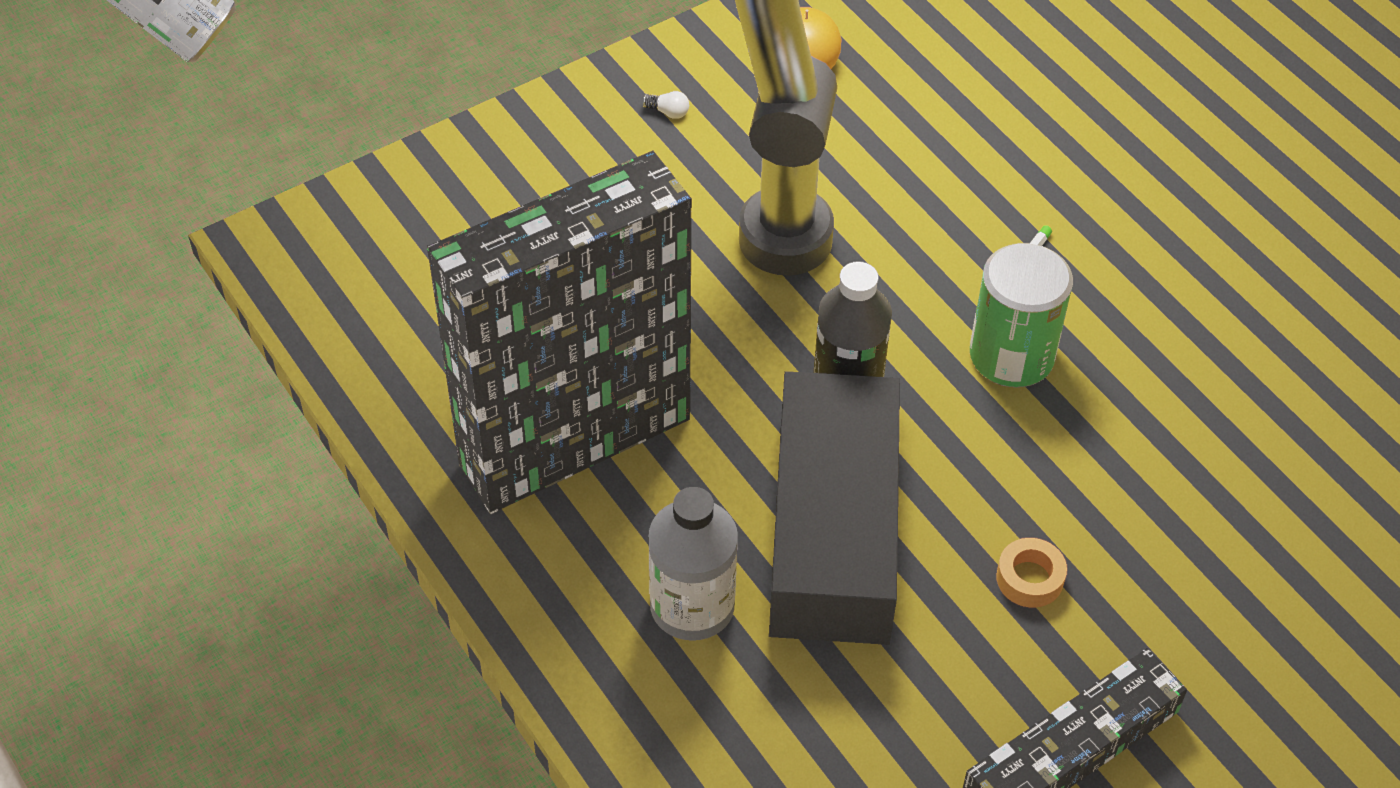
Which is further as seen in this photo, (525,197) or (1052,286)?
(525,197)

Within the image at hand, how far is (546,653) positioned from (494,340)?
0.850 feet

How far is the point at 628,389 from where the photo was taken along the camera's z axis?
166.8 centimetres

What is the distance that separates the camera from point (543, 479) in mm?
1697

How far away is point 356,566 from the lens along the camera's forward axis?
2598mm

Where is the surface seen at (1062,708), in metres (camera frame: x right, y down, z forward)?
(0.271, 0.235, 1.548)

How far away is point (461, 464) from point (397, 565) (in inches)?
36.24

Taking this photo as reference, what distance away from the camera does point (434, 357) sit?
1.790m

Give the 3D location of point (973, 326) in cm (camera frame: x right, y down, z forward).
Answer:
(23.4, -5.8, 177.2)

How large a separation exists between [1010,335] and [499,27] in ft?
5.443

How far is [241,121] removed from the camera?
306.4cm

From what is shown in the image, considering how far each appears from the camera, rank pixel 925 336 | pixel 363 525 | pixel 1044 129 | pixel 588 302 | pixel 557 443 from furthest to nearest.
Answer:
pixel 363 525
pixel 1044 129
pixel 925 336
pixel 557 443
pixel 588 302

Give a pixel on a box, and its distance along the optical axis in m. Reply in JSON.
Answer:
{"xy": [567, 328], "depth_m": 1.565}

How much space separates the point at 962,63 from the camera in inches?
79.30

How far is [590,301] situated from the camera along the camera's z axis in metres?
1.556

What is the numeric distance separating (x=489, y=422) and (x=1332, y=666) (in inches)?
26.87

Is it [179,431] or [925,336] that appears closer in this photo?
[925,336]

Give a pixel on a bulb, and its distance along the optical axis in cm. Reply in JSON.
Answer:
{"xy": [668, 104], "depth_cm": 194.8}

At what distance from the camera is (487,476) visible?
1.650 m
